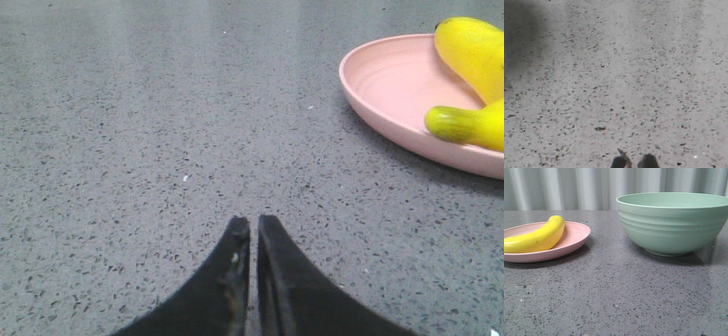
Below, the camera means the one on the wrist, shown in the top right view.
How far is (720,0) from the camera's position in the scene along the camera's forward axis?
13.39 inches

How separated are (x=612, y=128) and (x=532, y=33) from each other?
5.36 inches

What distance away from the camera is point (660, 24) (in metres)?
0.298

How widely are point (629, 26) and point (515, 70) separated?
10.8 cm

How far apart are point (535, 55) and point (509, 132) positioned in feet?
0.273

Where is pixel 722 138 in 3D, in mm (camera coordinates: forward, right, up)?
(184, 59, -30)

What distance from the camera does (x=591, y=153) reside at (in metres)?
0.178

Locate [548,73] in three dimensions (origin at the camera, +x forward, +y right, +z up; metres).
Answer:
(0.239, -0.048, 0.007)

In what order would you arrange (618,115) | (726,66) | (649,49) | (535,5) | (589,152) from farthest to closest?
(535,5)
(649,49)
(726,66)
(618,115)
(589,152)

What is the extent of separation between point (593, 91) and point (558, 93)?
0.023 meters

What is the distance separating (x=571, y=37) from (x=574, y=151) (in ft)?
0.422

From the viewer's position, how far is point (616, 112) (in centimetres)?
20.3

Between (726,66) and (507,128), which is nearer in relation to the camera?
(507,128)

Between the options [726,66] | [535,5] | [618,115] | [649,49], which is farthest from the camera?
[535,5]

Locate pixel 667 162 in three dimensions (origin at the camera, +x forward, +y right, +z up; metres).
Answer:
(0.171, 0.026, -0.040)

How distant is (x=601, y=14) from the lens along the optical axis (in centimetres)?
31.9

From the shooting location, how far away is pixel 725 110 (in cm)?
20.3

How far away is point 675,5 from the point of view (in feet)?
1.089

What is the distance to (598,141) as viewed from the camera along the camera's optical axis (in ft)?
0.604

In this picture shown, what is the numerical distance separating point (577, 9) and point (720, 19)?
13.6cm

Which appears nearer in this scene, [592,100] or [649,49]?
[592,100]

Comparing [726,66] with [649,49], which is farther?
[649,49]

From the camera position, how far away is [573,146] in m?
0.182
